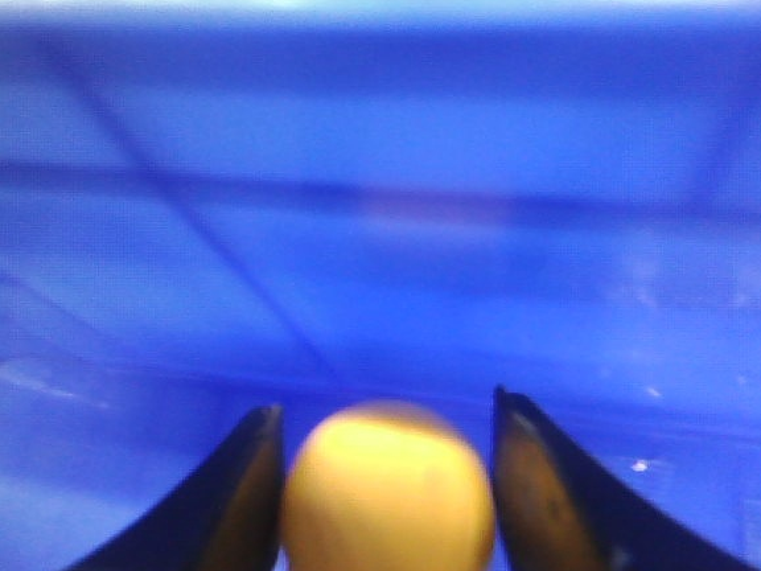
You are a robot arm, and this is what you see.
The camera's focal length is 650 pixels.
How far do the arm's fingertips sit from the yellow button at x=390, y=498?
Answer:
about 1.6 cm
